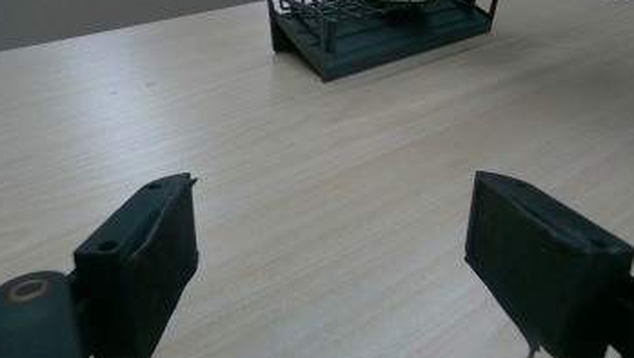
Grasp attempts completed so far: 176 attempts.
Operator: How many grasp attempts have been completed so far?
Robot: So far, 176 attempts have been completed.
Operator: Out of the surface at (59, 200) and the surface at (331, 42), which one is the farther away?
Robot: the surface at (331, 42)
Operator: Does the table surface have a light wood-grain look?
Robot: Yes, it does.
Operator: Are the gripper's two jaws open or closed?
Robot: The gripper's jaws are open, with a wide gap between them.
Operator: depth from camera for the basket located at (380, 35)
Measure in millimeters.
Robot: 394mm
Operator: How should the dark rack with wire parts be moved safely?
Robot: Hold it firmly by its frame and keep it level so nothing inside tips out.
